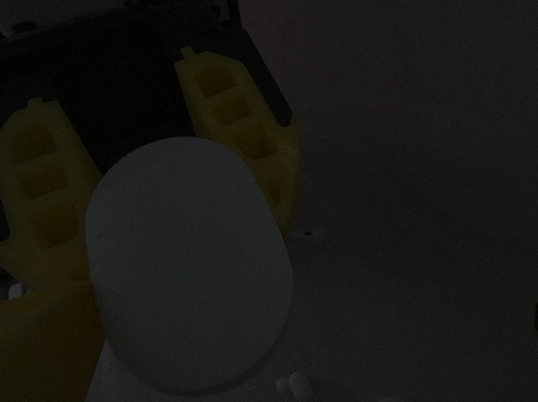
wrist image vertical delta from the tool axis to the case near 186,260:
up: 1 centimetre
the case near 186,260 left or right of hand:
left
